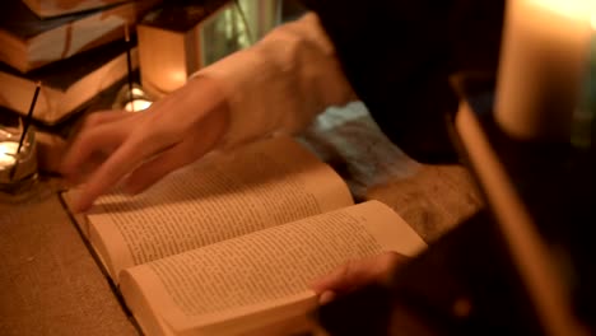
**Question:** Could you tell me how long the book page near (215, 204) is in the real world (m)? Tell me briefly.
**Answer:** The length of the book page near (215, 204) is about 0.180m.

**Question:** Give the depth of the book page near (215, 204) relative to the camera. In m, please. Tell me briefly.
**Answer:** The distance from the camera to the book page near (215, 204) is 0.850m.

